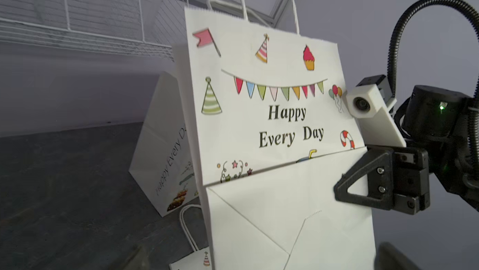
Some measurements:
In the camera's picture, would you move the gripper up or down to point at the bag @ 261,80? Return JSON. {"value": "up"}
What's the camera's distance to the bag @ 261,80 (meters)? Round it. Return JSON. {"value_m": 0.21}
